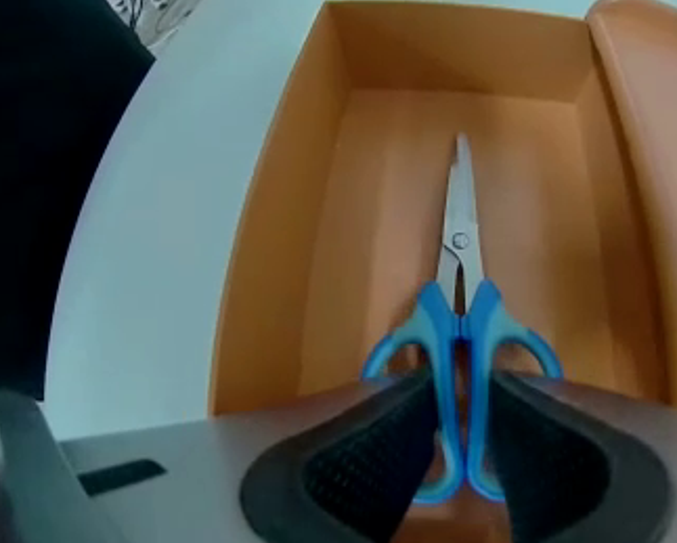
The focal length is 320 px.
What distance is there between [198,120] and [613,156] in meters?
0.23

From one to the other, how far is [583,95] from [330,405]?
0.18 metres

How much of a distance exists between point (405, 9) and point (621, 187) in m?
0.12

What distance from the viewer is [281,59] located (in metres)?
0.19

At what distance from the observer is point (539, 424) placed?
7.2cm

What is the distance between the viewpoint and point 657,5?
0.178ft

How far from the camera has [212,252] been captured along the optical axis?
16.6cm

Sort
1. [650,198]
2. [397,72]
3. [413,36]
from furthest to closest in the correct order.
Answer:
1. [397,72]
2. [413,36]
3. [650,198]

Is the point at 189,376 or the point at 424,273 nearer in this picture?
the point at 424,273

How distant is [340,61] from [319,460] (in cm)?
16.1

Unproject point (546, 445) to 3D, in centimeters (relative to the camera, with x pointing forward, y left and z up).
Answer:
(7.0, -5.1, -5.0)

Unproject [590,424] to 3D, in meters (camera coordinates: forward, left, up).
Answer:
(0.057, -0.055, -0.040)

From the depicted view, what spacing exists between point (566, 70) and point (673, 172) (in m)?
0.08

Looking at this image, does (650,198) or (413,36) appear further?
(413,36)

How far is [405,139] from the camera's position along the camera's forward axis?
0.477 feet

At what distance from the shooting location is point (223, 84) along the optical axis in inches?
7.73

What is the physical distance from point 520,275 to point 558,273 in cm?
1.8

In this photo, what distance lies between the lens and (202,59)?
208mm

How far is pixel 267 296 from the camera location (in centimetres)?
11.7

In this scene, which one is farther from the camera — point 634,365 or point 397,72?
point 397,72

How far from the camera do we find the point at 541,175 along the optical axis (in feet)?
0.40

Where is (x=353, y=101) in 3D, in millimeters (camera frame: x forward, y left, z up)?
(159, -3, 90)

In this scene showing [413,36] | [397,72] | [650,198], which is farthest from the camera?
[397,72]
